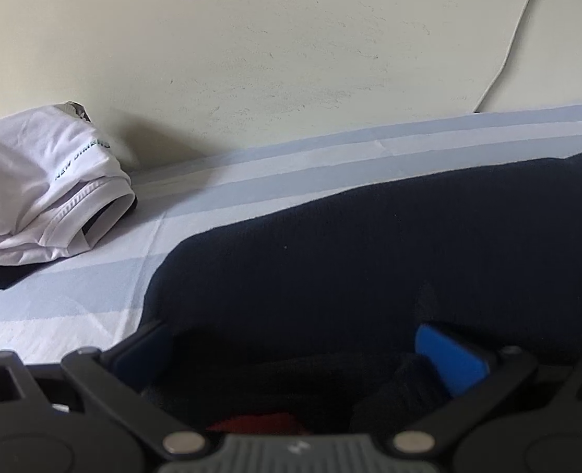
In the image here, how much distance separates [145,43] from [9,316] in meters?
0.348

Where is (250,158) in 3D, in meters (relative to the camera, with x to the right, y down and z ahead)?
(-0.047, -0.089, 0.440)

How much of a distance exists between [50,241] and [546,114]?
1.937 feet

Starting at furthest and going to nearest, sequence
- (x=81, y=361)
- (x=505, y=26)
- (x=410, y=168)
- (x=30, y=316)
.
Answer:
(x=505, y=26) > (x=410, y=168) > (x=30, y=316) > (x=81, y=361)

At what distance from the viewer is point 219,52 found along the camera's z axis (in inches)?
16.76

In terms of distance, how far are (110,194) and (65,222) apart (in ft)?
0.158

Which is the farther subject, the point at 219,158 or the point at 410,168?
the point at 219,158

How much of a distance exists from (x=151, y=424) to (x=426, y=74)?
48.9 centimetres

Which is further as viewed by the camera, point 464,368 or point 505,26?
point 505,26

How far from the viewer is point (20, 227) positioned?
0.974 ft

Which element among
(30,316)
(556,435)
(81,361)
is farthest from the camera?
(30,316)

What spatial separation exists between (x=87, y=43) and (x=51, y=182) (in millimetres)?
207

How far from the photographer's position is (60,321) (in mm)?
230

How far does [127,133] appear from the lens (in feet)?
1.549

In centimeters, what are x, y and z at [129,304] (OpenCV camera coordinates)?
(-10.5, 4.4, 23.4)

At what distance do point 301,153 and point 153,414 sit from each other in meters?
0.378

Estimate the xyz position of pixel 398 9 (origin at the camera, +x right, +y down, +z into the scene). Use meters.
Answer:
(0.128, -0.274, 0.400)

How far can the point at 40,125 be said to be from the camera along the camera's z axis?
344mm

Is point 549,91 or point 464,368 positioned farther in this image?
point 549,91

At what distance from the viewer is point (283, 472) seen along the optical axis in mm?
52

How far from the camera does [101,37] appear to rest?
40.3 cm

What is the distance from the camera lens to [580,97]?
44.2cm

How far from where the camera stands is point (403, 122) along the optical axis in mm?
474
